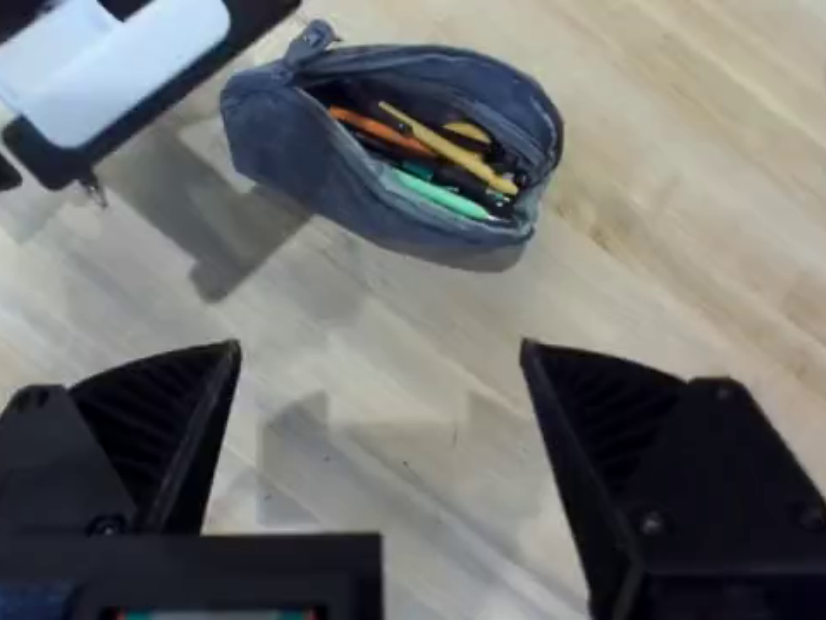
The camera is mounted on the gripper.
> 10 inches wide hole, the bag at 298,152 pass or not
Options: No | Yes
Yes
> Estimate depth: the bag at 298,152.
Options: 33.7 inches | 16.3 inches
16.3 inches
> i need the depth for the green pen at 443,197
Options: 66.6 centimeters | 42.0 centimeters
42.0 centimeters
